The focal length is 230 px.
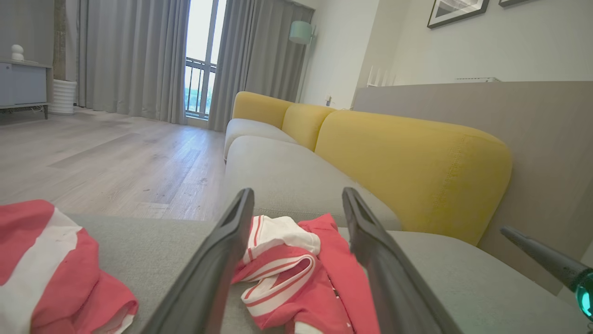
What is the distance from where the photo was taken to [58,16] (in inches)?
81.63

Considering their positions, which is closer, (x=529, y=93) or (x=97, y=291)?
(x=97, y=291)

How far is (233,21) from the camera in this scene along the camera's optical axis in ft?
10.17

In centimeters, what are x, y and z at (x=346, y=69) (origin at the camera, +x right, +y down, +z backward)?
(45.8, -99.9, -208.7)

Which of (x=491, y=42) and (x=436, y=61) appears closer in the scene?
(x=491, y=42)

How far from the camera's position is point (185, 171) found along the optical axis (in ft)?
5.34

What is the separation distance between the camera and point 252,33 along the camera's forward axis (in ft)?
10.49

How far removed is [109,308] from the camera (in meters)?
0.20

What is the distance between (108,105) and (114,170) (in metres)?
2.35

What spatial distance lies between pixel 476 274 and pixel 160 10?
13.133ft

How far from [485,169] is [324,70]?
7.507 feet

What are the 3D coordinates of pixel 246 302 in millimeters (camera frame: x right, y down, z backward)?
(-50, 126, -226)

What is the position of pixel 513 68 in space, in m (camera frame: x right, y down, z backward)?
(1.036, -0.520, -1.031)

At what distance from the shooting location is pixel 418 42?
5.395ft

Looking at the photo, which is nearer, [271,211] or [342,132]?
[271,211]

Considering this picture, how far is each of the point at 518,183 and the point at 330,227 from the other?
31.37 inches

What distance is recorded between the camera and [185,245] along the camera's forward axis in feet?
1.07

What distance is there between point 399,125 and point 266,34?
121.25 inches

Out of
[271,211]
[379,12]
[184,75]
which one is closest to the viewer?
[271,211]

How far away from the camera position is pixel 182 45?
302.9 centimetres

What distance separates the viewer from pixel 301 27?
286.0 centimetres

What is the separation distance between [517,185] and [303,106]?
1.73m

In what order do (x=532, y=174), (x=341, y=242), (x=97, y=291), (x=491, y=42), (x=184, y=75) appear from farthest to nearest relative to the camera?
(x=184, y=75)
(x=491, y=42)
(x=532, y=174)
(x=341, y=242)
(x=97, y=291)
